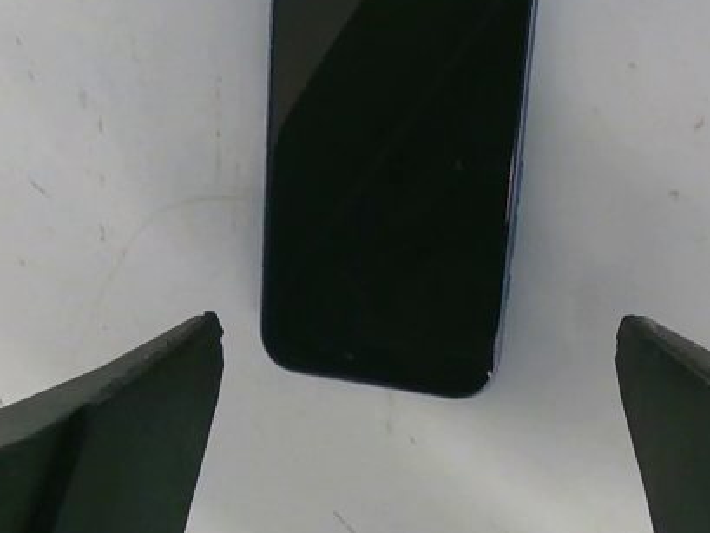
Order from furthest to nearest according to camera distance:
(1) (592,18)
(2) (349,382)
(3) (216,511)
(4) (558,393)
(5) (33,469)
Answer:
(3) (216,511) > (2) (349,382) > (4) (558,393) > (1) (592,18) > (5) (33,469)

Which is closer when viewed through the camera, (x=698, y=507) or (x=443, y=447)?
(x=698, y=507)

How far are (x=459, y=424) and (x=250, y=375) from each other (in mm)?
68

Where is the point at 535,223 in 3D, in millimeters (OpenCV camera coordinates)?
(49, -12, 181)

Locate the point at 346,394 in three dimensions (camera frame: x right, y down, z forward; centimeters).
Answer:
(-0.2, 4.0, 21.2)

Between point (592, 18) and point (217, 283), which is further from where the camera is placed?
point (217, 283)

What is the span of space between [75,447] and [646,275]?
14.2cm

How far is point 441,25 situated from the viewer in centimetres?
17.5

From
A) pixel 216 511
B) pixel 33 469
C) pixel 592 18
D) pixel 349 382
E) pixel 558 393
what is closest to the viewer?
pixel 33 469

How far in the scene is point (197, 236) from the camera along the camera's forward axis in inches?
8.57

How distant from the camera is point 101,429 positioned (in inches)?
3.93

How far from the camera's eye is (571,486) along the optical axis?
19.3 centimetres

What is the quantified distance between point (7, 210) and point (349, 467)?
14.3 centimetres

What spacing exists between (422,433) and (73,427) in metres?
0.129

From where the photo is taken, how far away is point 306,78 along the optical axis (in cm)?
19.0

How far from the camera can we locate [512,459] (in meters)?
0.197

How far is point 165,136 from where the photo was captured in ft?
0.702

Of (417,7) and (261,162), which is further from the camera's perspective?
(261,162)

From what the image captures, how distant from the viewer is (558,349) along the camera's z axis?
0.186 meters

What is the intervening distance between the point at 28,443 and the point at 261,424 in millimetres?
141

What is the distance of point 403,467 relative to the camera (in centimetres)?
21.0

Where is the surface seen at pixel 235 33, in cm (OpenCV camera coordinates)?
(-3.4, -6.7, 19.9)

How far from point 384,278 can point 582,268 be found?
55 millimetres
